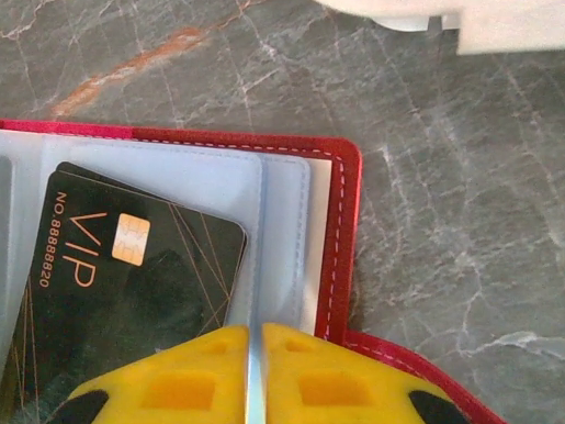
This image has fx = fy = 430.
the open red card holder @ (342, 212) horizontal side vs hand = right
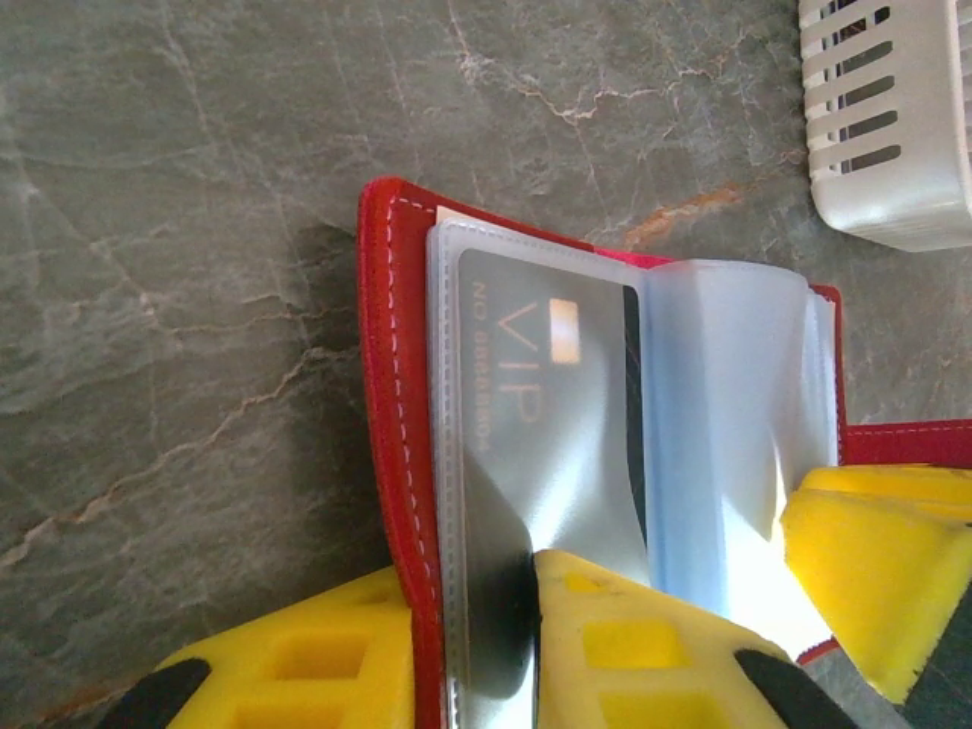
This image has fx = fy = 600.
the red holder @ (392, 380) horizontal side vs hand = left
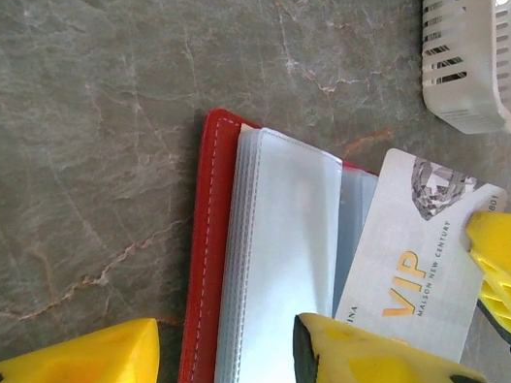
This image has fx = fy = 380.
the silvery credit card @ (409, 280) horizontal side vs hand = right
